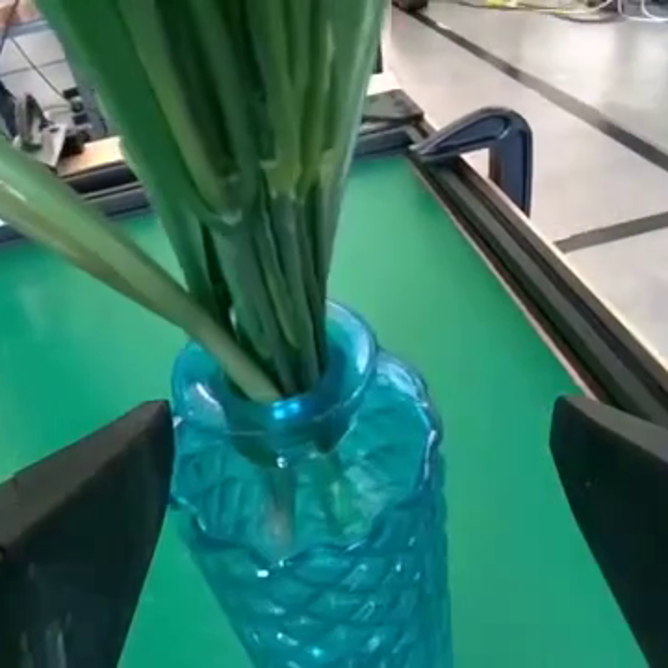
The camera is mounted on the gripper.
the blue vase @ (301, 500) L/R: left
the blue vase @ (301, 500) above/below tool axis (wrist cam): down 1 cm
